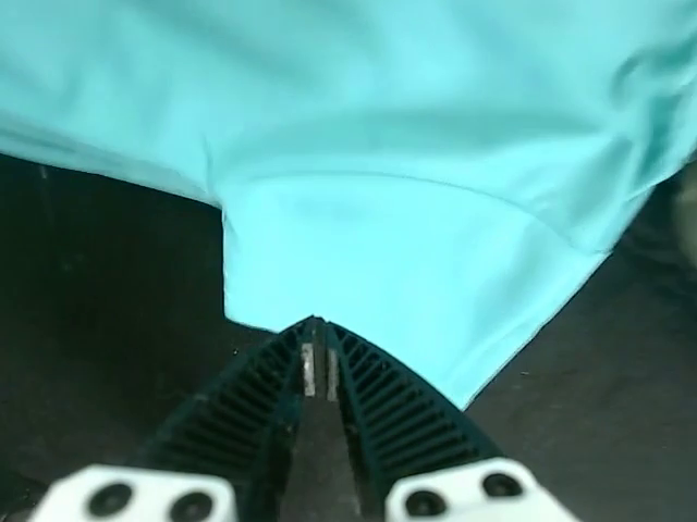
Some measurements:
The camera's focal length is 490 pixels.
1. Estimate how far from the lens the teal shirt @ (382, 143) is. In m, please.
about 0.181m
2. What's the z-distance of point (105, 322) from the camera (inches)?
about 8.6in
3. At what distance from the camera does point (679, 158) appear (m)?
about 0.178m
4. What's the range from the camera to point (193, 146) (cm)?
about 18.3cm
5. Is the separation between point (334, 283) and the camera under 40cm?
yes
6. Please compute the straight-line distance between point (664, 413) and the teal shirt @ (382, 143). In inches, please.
about 7.4in
